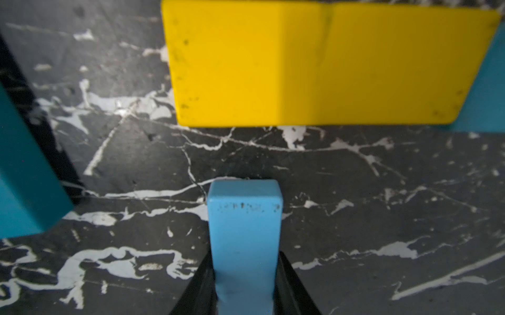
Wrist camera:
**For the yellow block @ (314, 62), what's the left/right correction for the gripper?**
Right 19 mm

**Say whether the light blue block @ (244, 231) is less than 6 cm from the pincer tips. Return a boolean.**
True

